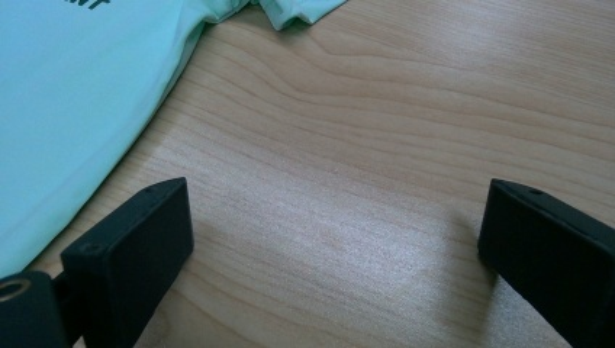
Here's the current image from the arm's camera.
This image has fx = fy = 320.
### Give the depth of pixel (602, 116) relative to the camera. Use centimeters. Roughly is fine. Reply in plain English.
Depth: 12 centimetres.

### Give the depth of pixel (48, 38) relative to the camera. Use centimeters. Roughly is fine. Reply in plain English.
Depth: 14 centimetres.

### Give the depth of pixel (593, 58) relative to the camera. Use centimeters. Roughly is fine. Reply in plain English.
Depth: 13 centimetres.

